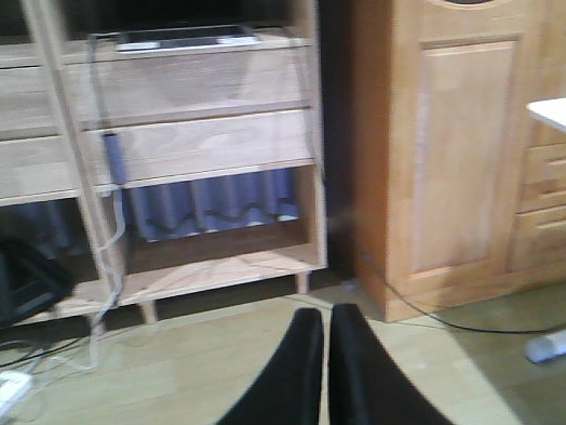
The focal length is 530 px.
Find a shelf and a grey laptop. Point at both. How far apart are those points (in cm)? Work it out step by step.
Shelf: pixel (198, 145), depth ≈ 131.4 cm
Grey laptop: pixel (176, 41), depth ≈ 122.0 cm
Offset across the image ≈ 22.6 cm
Depth offset = 131.4 - 122.0 = 9.4 cm
Distance = √(offset across the image² + depth offset²) = √(22.6² + 9.4²) = 24.5 cm
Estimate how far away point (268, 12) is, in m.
1.557
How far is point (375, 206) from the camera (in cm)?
142.8
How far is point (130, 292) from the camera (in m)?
1.513
